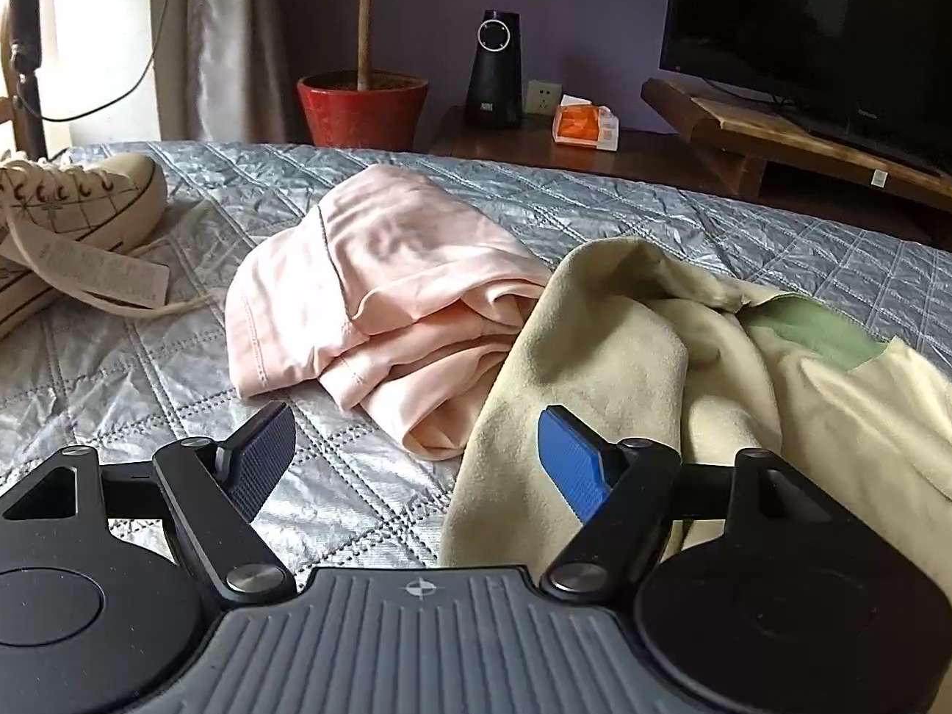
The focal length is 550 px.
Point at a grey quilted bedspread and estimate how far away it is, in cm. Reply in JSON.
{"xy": [76, 374], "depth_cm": 22.4}
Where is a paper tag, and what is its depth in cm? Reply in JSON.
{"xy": [137, 282], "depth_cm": 28.2}
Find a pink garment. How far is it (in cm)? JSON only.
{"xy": [394, 295], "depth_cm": 22.4}
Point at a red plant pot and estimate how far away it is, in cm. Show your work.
Position in the image: (383, 116)
Endpoints: (303, 106), (420, 113)
Span in pixels = sqrt((420 - 303)^2 + (113 - 106)^2) = 117 px
True span ≈ 20.5 cm
Depth = focal length * true span / span in pixels = 550 * 20.5 / 117 = 96.4 cm
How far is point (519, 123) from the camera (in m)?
1.049
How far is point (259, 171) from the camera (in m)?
0.450
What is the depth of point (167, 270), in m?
0.302
